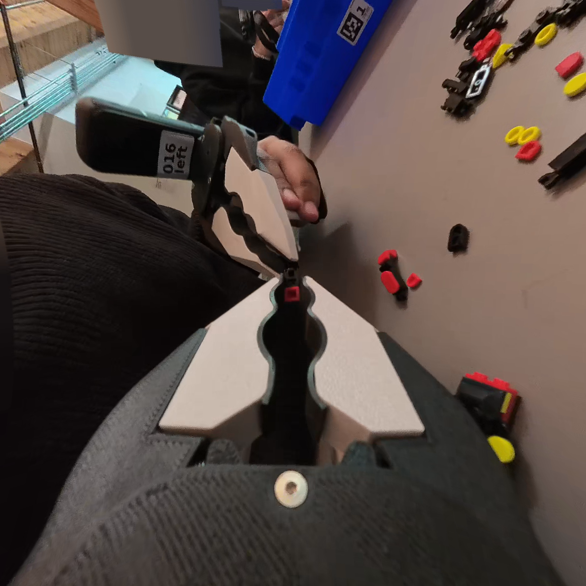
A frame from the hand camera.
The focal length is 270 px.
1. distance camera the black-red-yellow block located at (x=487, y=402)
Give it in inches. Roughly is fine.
About 4in.
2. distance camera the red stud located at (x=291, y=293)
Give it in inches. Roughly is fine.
About 5in.
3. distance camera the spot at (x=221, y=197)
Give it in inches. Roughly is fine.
About 9in.
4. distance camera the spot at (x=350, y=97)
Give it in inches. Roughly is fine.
About 15in.
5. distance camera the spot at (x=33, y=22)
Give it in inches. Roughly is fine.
About 125in.
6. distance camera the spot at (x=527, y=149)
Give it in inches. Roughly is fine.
About 5in.
